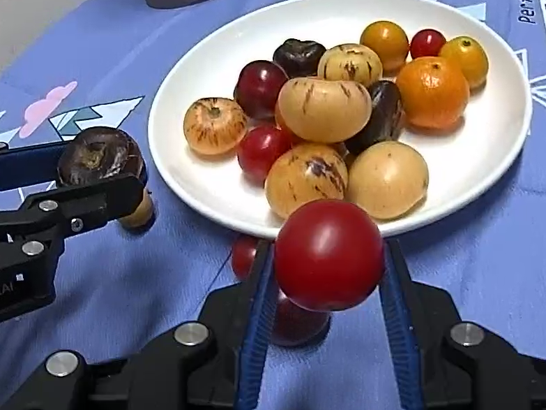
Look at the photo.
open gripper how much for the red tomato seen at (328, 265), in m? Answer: 0.028 metres
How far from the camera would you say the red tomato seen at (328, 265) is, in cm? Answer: 10.2 centimetres
